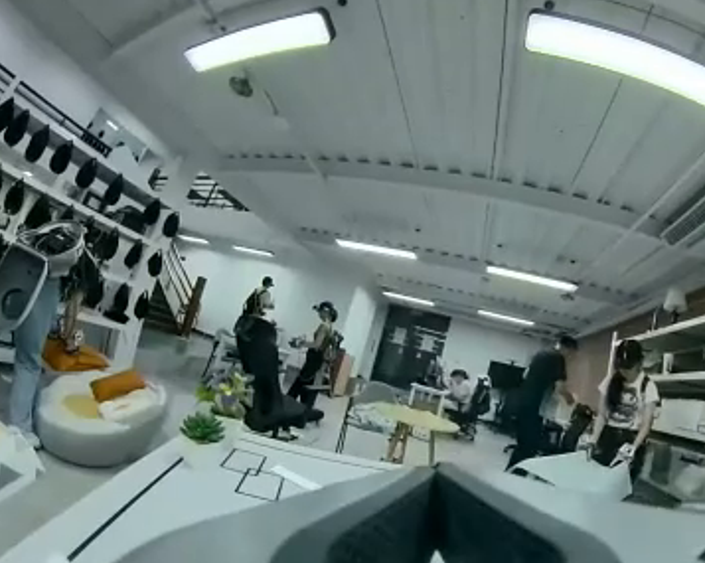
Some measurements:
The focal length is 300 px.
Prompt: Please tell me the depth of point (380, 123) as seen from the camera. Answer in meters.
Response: Around 2.52 m

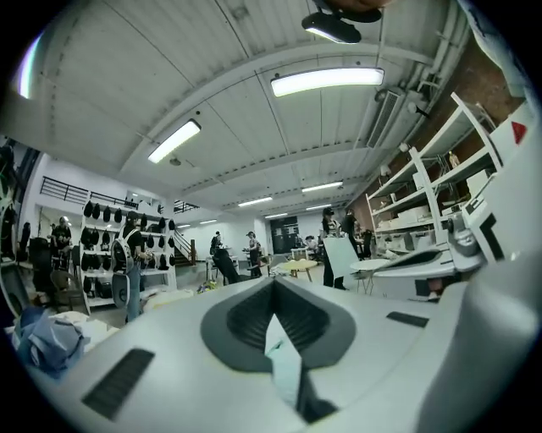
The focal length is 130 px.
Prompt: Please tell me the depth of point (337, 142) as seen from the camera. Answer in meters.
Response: Around 2.31 m

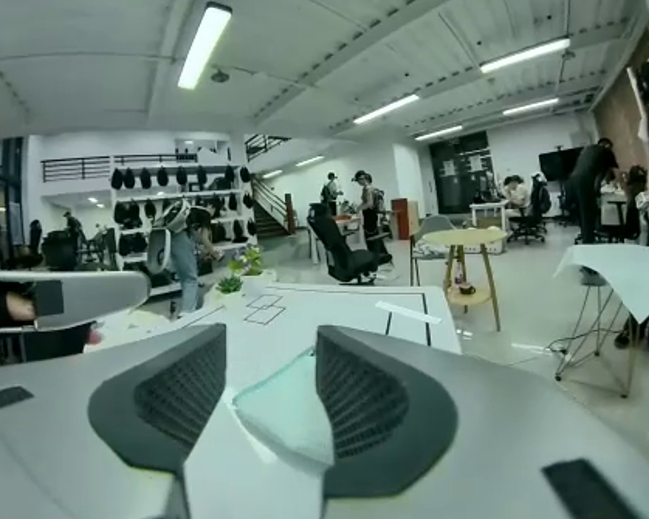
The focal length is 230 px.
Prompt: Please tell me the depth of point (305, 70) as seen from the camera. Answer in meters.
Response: Around 2.51 m

